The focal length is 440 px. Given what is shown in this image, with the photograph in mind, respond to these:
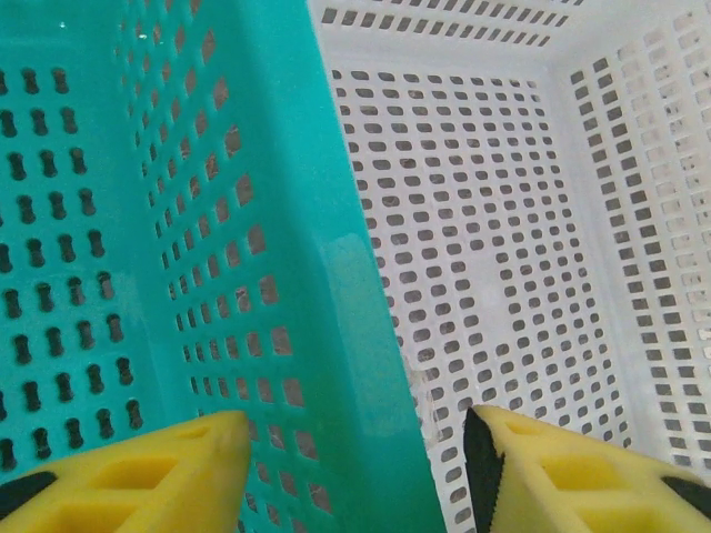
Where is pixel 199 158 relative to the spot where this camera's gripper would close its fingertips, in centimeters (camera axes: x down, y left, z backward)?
(-6.2, 3.9, -1.5)

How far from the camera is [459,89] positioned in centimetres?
24.8

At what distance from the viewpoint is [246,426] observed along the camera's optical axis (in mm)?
92

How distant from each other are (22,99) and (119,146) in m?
0.034

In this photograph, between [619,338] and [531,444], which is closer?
[531,444]

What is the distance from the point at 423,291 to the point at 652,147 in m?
0.158

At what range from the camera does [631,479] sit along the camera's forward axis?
0.062 m

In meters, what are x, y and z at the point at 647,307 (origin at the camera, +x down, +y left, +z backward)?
(0.023, -0.170, -0.248)

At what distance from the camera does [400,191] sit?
0.218 metres

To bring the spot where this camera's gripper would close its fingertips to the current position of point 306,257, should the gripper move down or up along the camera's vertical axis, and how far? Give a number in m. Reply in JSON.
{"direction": "up", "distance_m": 0.036}

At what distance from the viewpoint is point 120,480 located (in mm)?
71

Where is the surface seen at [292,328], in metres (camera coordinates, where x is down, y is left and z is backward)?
(0.011, 0.011, -0.081)

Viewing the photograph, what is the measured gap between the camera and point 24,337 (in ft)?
0.469

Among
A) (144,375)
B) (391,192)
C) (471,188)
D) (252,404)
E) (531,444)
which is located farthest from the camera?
(471,188)

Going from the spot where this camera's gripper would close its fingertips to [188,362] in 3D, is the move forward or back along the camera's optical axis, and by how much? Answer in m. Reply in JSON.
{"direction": "forward", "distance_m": 0.055}

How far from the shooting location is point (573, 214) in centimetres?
27.2

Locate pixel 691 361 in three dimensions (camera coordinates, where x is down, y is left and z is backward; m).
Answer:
(0.051, -0.184, -0.233)

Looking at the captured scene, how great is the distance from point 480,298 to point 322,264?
176mm

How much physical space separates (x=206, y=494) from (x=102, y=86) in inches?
6.29

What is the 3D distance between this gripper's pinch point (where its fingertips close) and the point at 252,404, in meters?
0.032

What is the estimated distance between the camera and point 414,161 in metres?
0.226

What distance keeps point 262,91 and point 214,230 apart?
0.145ft

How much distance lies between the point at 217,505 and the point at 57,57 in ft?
0.559

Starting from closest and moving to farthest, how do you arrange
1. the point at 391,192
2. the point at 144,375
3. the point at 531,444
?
the point at 531,444 → the point at 144,375 → the point at 391,192

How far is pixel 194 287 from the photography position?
130 mm

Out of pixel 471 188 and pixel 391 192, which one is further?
pixel 471 188

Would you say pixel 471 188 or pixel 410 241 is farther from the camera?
pixel 471 188
